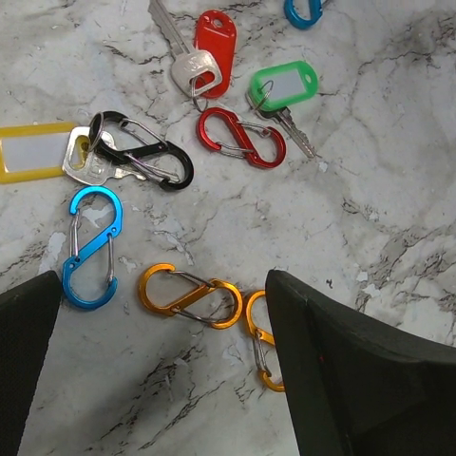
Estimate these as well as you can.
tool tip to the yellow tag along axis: 4.2 cm
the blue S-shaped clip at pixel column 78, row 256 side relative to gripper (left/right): left
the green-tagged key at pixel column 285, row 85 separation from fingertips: 13.2 cm
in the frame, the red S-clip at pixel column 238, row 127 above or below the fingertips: above
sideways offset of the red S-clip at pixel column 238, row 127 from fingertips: right 3.7 cm
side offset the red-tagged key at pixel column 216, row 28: right 2.7 cm
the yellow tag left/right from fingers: left 5.5 cm
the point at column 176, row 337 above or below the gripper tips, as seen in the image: below
